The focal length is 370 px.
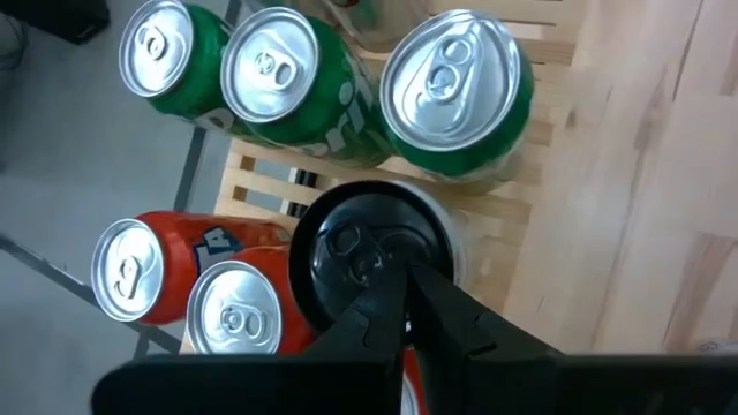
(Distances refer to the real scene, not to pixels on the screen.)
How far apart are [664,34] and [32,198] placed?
8.948 ft

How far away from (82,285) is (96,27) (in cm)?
129.6

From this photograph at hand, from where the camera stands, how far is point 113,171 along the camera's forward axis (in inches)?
71.60

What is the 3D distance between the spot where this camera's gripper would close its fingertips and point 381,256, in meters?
0.010

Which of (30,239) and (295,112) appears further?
(30,239)

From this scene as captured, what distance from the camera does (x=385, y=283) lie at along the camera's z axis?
0.289ft

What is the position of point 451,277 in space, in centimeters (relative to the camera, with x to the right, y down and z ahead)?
(2.3, 2.0, 11.0)

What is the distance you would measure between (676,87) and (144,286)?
1.542ft

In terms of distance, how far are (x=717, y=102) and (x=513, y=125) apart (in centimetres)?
34.4

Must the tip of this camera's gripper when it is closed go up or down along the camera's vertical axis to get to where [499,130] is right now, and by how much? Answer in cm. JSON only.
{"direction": "up", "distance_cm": 4.9}

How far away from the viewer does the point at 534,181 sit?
242 millimetres

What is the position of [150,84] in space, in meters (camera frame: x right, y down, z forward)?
(-0.118, -0.067, 0.197)

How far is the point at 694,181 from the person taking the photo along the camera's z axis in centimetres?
34.7

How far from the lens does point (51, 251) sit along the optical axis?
6.425 ft

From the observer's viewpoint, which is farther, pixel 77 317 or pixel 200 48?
pixel 77 317

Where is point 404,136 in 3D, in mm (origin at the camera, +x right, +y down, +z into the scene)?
(12, -29, 147)

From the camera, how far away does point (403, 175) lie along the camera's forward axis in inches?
10.76

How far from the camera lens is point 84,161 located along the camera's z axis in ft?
6.216

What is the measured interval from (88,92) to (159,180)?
2.307ft

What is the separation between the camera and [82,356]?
1.828 metres

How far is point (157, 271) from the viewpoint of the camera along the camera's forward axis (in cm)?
18.9

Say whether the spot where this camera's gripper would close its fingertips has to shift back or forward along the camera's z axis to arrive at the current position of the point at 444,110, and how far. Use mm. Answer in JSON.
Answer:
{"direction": "forward", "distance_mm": 31}

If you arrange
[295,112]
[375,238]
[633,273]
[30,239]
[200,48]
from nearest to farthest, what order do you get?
[375,238]
[295,112]
[200,48]
[633,273]
[30,239]

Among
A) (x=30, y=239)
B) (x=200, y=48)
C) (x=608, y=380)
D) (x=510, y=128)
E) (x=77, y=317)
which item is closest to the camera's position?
(x=608, y=380)

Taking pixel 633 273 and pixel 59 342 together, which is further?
pixel 59 342

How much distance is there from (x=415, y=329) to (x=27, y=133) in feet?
9.216

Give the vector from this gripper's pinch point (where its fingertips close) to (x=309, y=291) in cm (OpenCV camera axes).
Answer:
(-3.1, 0.7, 1.4)
